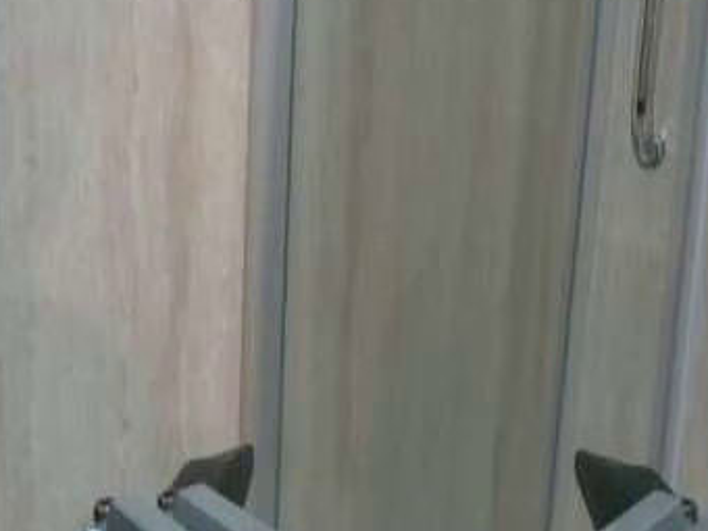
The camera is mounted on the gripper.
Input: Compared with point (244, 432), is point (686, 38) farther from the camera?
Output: No
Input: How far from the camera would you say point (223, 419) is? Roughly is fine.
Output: Roughly 79 cm
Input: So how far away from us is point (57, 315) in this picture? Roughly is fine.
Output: Roughly 65 cm
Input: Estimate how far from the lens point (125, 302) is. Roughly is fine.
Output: Roughly 69 cm
